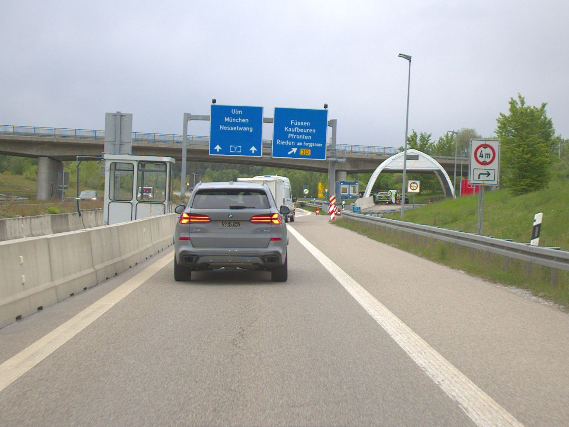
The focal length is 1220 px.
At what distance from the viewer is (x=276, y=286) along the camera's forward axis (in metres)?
20.2

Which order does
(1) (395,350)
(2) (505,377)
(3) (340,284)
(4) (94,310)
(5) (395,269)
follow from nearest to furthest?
(2) (505,377) → (1) (395,350) → (4) (94,310) → (3) (340,284) → (5) (395,269)

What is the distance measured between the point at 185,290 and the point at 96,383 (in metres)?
9.44

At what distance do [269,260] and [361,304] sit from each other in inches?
124

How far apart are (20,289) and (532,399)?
7.13 meters

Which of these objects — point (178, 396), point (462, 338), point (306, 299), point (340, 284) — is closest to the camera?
point (178, 396)

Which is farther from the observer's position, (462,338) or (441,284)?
(441,284)

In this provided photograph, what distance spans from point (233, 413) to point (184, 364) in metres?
2.57

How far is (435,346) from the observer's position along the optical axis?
12449 millimetres

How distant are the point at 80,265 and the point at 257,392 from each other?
9.21 meters

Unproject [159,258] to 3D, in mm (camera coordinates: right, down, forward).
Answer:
(-2880, 1033, 27954)

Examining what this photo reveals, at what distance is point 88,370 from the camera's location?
10.5 meters

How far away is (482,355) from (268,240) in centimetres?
856

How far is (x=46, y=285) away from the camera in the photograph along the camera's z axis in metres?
15.6

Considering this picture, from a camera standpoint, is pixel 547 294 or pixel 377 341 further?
pixel 547 294

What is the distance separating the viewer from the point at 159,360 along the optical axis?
1120cm

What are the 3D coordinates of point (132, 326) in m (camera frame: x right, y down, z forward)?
(-1.74, 1.28, 13.94)

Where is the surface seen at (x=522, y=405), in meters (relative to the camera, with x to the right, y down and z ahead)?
(1.76, 1.41, 9.00)

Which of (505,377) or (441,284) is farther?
(441,284)

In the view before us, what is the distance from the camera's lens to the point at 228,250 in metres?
20.0

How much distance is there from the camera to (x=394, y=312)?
15959mm

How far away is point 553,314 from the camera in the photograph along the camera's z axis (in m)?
16.0

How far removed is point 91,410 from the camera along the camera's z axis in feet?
28.2
